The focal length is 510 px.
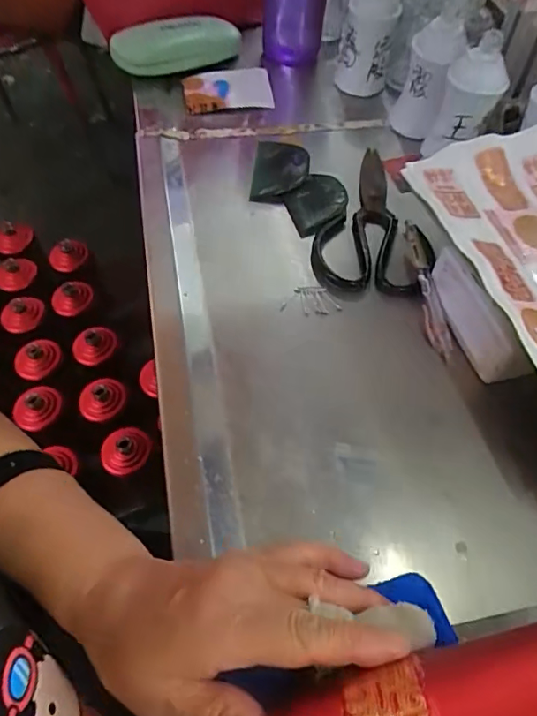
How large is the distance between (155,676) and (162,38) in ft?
1.925

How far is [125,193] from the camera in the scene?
1371mm

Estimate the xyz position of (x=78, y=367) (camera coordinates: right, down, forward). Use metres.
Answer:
(-0.363, 0.019, 0.973)

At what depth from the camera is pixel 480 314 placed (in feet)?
1.239

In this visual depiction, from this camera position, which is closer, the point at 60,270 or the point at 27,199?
the point at 60,270

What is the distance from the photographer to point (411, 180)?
42.2 cm

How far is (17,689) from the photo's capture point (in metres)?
0.226

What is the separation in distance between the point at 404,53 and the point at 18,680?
708 millimetres

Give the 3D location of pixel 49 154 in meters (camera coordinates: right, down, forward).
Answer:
(-0.629, -0.587, 1.477)

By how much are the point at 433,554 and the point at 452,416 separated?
0.348 ft

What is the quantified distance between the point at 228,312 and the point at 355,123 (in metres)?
0.292

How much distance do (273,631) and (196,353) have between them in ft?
0.715

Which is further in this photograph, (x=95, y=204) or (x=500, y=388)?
(x=95, y=204)

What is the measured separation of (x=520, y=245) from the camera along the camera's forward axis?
15.72 inches

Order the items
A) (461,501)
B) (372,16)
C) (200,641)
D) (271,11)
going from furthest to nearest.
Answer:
(271,11)
(372,16)
(461,501)
(200,641)

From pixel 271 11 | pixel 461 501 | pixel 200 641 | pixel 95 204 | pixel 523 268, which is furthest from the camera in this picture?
pixel 95 204

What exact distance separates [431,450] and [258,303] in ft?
0.586

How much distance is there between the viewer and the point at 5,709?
8.51 inches

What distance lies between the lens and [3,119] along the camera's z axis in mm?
1473

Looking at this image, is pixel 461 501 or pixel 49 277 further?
pixel 49 277

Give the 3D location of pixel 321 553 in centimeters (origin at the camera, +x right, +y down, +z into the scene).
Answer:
(2.8, 10.3, 26.9)

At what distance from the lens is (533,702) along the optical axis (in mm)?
177

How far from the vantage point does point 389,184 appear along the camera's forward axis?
503mm
